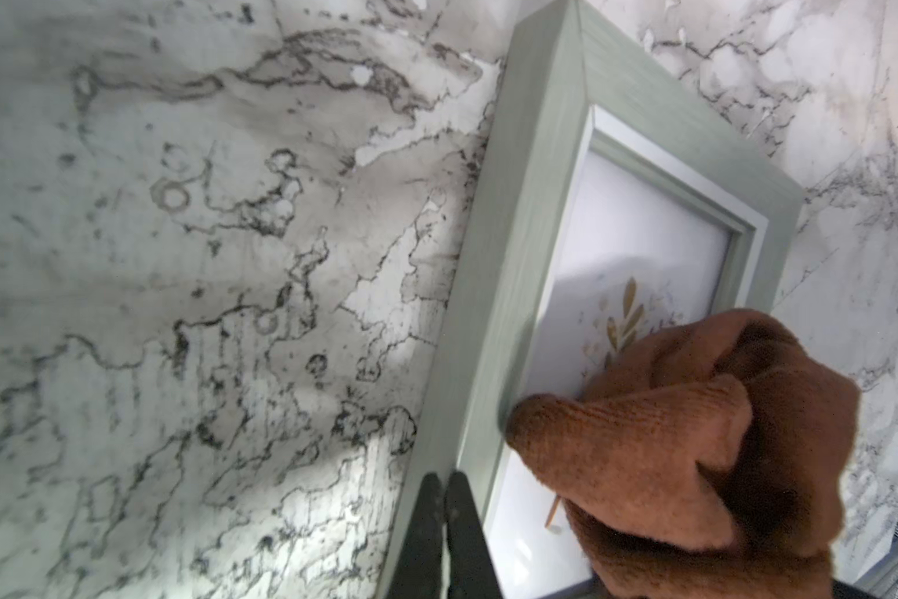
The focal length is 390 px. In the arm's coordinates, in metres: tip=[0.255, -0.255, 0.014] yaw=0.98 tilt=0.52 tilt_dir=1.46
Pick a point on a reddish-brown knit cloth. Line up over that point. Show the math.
Reddish-brown knit cloth: at (694, 460)
Going straight down, the gripper lands at: (418, 470)
Error right in the picture ≈ 0.061 m
Error up in the picture ≈ 0.005 m
Picture right, in the arm's axes = (cos(yaw), sin(yaw)) = (cos(0.98), sin(0.98)) = (0.557, 0.830)
Picture up, in the arm's axes = (-sin(yaw), cos(yaw)) = (-0.830, 0.557)
Move = error right × picture right + error up × picture up = 0.061 × (0.557, 0.830) + 0.005 × (-0.830, 0.557) = (0.030, 0.053) m
New position = tip + move = (0.255, -0.255) + (0.030, 0.053) = (0.285, -0.202) m
Length of the move = √(0.030² + 0.053²) = 0.061 m
Lined up to begin with (within 0.02 m)? 0.061 ≥ 0.02, so no
